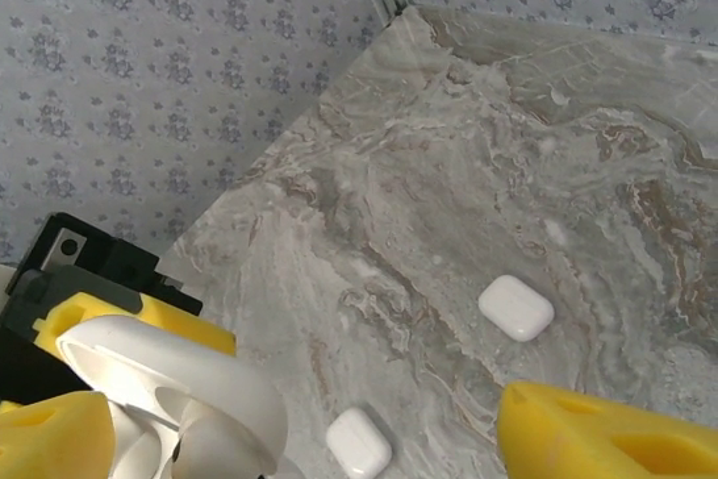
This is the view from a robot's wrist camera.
**To fix the centring error on the lid, should the camera be rotated left or right? Format: JSON**
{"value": "left"}

**Which way should a virtual pan shift the view, right or left, so that the lid drifts toward the edge? Format: JSON**
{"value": "right"}

**If this photo were flipped left to right, which half would the small white case @ x=512, y=304 appear in, right or left? Format: JSON**
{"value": "left"}

**Imagine wiping the image blank with a sideways stroke beginning at the right border. Does the small white case @ x=512, y=304 vanish ahead of the centre point? Format: JSON**
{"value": "yes"}

